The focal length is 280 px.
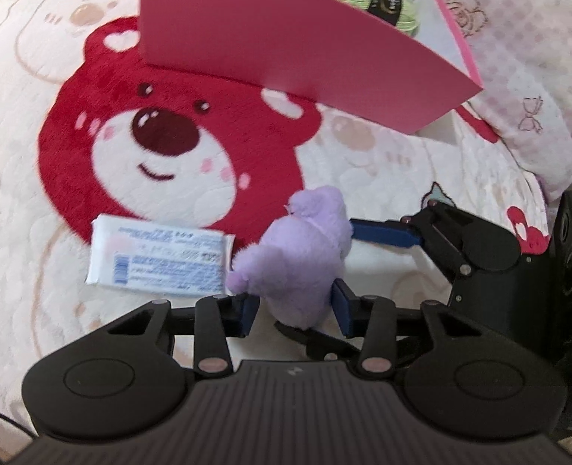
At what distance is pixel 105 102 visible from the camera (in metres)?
0.16

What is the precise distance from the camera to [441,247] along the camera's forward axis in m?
0.17

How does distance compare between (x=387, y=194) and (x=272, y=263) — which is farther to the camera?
(x=387, y=194)

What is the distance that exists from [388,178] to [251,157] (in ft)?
0.43

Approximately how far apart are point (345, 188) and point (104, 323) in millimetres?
205

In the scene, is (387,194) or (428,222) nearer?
(428,222)

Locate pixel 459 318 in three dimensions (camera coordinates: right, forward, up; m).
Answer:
(0.057, 0.076, -0.029)

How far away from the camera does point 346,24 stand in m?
0.13

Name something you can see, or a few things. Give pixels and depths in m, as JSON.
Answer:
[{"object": "bear-print blanket", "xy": [103, 100], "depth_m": 0.162}, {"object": "purple plush toy", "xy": [300, 246], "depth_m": 0.148}, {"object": "white wrapped packet", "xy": [159, 259], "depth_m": 0.154}, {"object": "green yarn skein", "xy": [368, 3], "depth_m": 0.213}, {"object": "pink box", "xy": [289, 52], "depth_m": 0.163}]

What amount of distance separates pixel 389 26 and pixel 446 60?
5.5 cm

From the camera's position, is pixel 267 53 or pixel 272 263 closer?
pixel 272 263

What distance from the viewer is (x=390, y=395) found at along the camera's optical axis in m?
0.05

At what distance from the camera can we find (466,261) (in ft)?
0.50

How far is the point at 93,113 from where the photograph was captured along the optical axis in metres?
0.16

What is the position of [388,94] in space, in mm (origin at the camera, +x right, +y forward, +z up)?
(86, 202, 115)

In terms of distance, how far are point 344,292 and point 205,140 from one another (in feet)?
0.46

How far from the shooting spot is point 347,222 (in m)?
0.17

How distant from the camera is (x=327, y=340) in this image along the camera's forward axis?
154 millimetres
